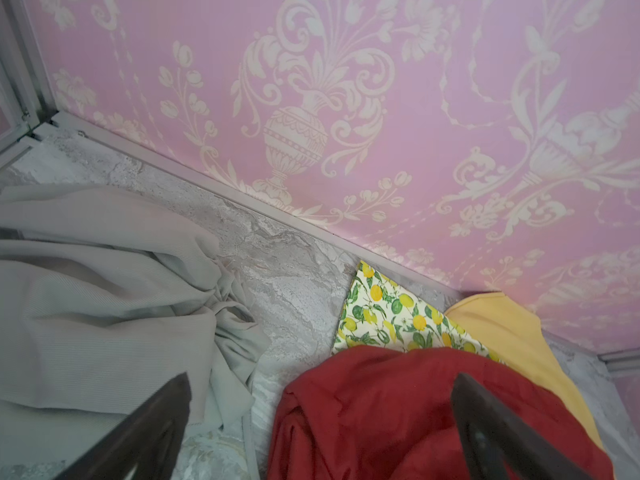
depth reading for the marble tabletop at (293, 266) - 38.7 centimeters
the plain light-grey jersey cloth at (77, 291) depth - 19.5 centimeters
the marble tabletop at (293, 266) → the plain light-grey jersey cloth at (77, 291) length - 23.5 centimeters
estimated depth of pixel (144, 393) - 18.9 centimeters
